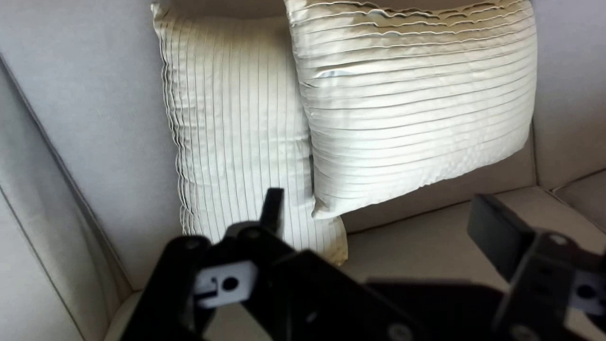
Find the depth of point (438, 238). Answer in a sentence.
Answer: The image puts point (438, 238) at a depth of 60 cm.
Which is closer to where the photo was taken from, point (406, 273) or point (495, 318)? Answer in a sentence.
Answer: Between point (495, 318) and point (406, 273), the nearer to the camera turns out to be point (495, 318).
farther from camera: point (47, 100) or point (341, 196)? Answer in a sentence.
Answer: Between point (47, 100) and point (341, 196), the greater distance from the camera belongs to point (47, 100).
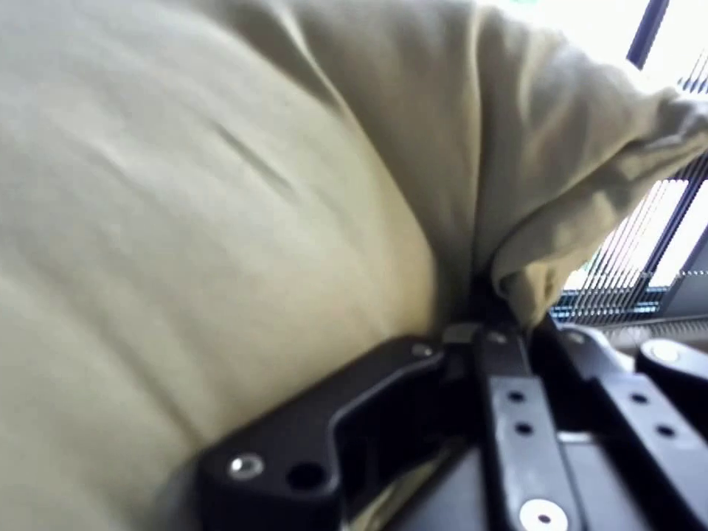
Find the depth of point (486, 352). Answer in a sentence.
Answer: The image puts point (486, 352) at a depth of 12 cm.
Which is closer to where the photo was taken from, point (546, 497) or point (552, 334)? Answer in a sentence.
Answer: Between point (552, 334) and point (546, 497), the nearer to the camera turns out to be point (546, 497).
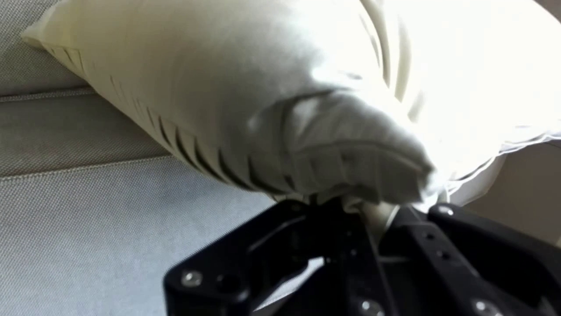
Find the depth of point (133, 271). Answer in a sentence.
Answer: The image puts point (133, 271) at a depth of 26 cm.
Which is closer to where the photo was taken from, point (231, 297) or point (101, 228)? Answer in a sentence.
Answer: Between point (101, 228) and point (231, 297), the nearer to the camera turns out to be point (231, 297).
